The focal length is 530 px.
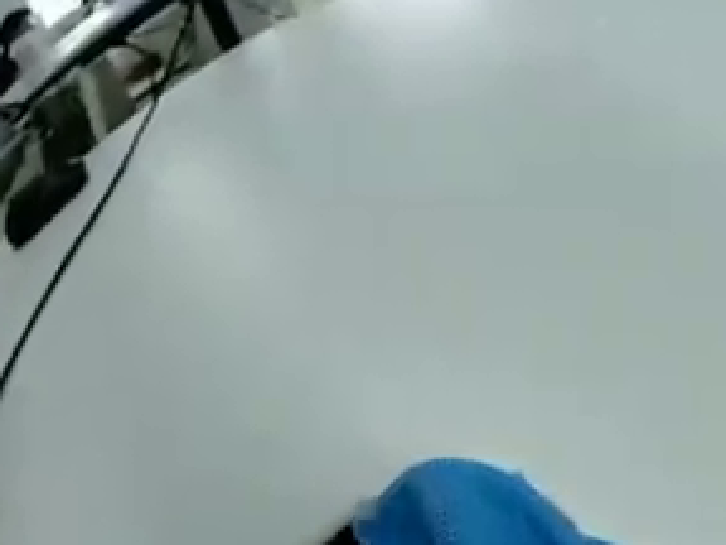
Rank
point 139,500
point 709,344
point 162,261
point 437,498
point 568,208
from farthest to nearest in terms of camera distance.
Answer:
point 162,261
point 568,208
point 139,500
point 709,344
point 437,498

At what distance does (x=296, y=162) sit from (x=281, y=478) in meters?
0.192

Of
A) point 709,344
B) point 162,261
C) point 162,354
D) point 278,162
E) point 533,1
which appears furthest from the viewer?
point 533,1

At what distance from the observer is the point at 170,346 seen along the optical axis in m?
0.238

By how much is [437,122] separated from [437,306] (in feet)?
0.445

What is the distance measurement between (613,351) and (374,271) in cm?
10.2

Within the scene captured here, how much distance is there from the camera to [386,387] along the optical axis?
0.179 metres

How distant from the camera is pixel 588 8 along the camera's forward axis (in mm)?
371

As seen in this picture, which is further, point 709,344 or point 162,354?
point 162,354

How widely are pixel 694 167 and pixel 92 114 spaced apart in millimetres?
1963

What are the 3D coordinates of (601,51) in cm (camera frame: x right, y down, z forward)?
(14.4, -15.5, 30.8)

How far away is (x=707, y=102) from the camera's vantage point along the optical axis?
242mm

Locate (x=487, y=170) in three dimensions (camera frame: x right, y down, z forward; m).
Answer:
(0.056, -0.049, 0.244)

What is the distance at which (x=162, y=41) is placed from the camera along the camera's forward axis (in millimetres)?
950

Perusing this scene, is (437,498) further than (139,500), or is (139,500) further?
(139,500)

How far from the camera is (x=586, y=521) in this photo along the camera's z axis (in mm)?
124

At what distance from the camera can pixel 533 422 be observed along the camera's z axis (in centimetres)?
15.1

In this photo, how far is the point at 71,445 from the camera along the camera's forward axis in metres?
0.224

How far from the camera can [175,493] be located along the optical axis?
7.13 inches

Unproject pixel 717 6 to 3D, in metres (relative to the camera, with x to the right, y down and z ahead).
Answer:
(0.273, -0.255, 0.346)

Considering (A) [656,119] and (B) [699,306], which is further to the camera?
(A) [656,119]

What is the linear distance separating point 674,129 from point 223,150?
28.2 centimetres

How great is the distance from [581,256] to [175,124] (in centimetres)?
38.6
